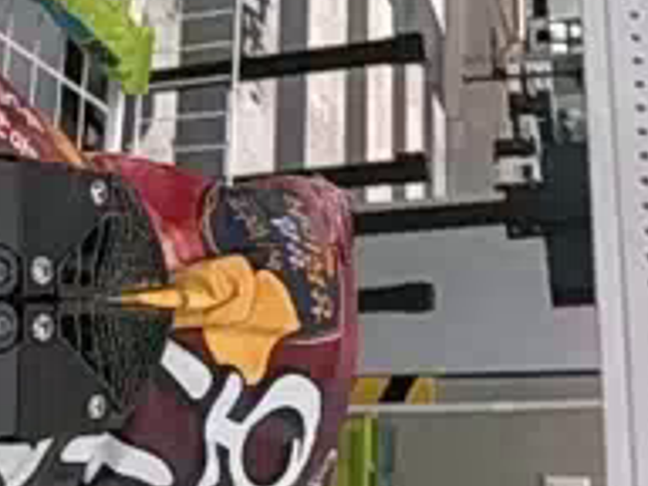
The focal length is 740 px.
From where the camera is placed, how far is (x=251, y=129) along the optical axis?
288.7 centimetres

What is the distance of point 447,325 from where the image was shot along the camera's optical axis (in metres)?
2.17

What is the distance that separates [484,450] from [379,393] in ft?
1.13

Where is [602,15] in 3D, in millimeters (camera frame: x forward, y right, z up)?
(454, 176, 144)

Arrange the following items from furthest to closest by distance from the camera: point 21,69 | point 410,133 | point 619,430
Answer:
point 410,133, point 21,69, point 619,430

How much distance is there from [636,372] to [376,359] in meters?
1.83

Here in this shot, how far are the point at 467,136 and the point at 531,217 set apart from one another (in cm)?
593.2

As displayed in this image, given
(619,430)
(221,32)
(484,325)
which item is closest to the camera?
(619,430)

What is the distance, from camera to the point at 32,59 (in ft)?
1.61

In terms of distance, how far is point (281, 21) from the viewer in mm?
3250

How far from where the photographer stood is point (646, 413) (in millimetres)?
394

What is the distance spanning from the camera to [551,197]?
134.3cm

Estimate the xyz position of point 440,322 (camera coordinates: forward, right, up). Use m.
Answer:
(2.176, 0.353, -0.239)

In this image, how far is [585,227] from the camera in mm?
1339

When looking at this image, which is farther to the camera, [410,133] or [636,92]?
[410,133]

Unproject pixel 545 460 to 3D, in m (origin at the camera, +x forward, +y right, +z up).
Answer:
(1.937, 0.612, -0.602)

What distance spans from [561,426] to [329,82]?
2.36m

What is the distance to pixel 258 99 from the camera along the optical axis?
9.685 feet

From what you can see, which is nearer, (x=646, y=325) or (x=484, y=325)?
(x=646, y=325)

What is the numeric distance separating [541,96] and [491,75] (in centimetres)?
228.8

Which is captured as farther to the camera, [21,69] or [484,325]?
[484,325]

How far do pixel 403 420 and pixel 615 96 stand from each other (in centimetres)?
176.1

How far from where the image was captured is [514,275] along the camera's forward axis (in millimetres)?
2143
